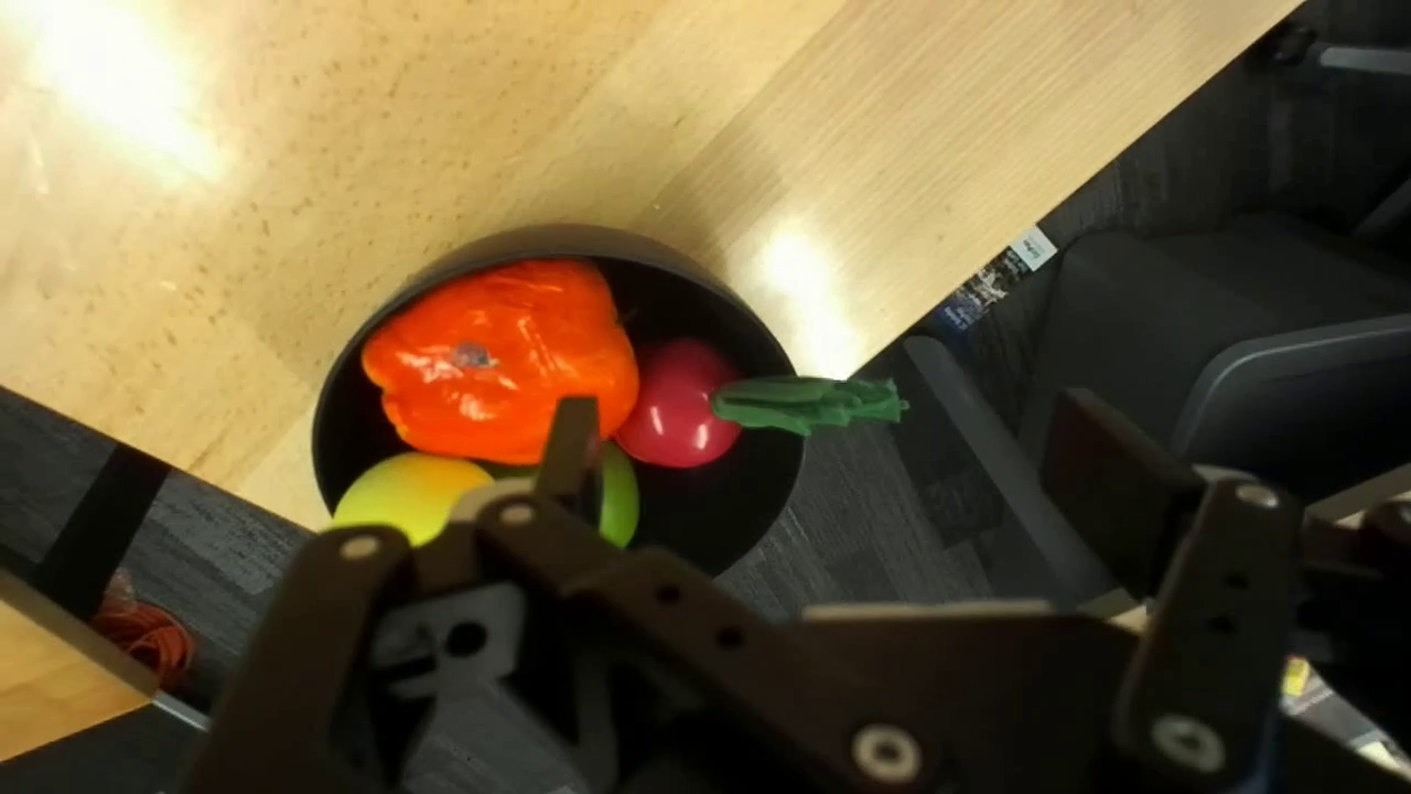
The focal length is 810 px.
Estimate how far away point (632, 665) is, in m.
0.088
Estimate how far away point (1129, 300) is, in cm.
120.2
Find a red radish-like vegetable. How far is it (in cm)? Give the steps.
Position in the image: (674, 433)
Edges: (669, 466), (704, 342)
Size in pixels = √((704 − 669)² + (466 − 342)²) = 129 px
Actual size ≈ 4.8 cm
Distance = focal length × actual size / size in pixels = 810 × 4.8 / 129 = 30.1 cm
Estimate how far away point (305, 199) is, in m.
0.281
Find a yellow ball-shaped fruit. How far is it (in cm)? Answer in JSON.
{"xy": [404, 494], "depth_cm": 25.0}
